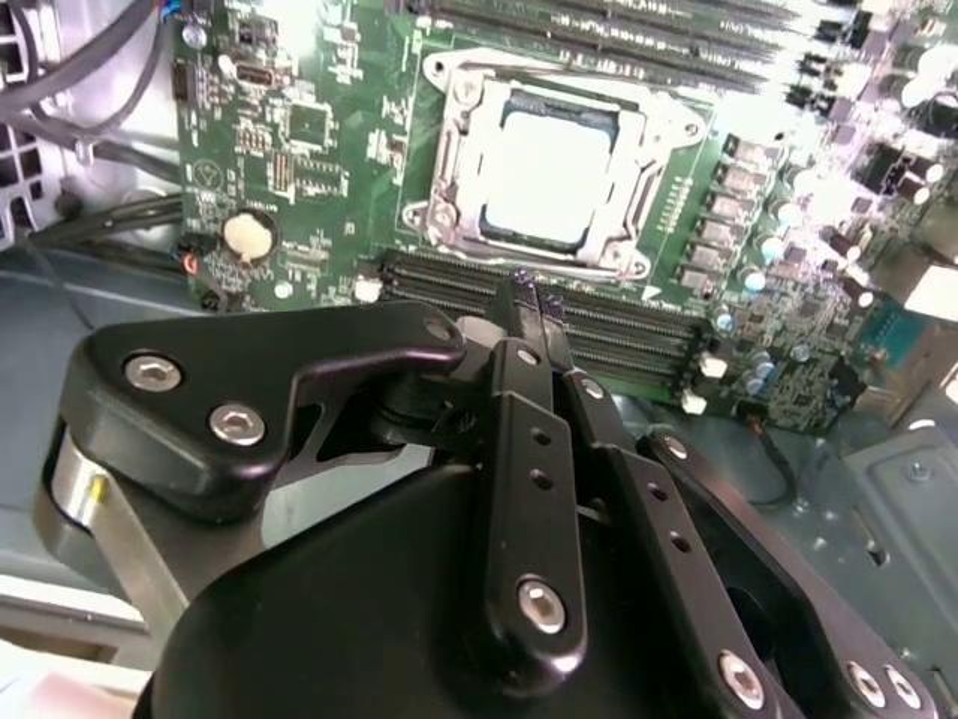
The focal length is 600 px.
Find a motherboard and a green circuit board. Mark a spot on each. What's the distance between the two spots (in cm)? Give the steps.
Motherboard: pixel (716, 179), depth ≈ 22.2 cm
Green circuit board: pixel (321, 143), depth ≈ 22.8 cm
Gap in the image plane ≈ 15.1 cm
Depth gap = 22.8 - 22.2 = 0.6 cm
Distance = √(gap in the image plane² + depth gap²) = √(15.1² + 0.6²) = 15.1 cm
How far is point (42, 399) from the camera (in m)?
0.211
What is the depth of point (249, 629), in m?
0.055
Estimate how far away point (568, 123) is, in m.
0.211
